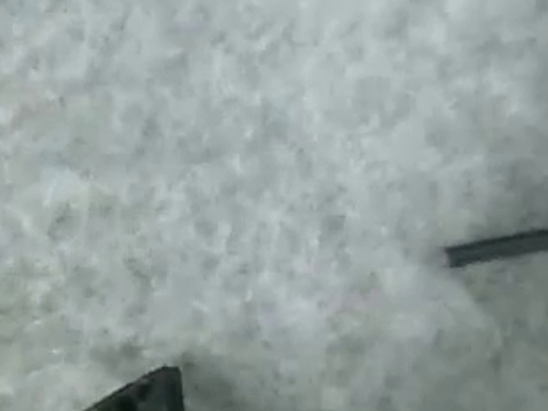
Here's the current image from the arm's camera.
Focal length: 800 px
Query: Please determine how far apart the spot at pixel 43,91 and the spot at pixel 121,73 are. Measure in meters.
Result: 0.012
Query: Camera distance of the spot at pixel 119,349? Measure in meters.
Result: 0.124
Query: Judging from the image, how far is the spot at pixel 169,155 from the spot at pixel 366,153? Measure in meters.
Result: 0.031
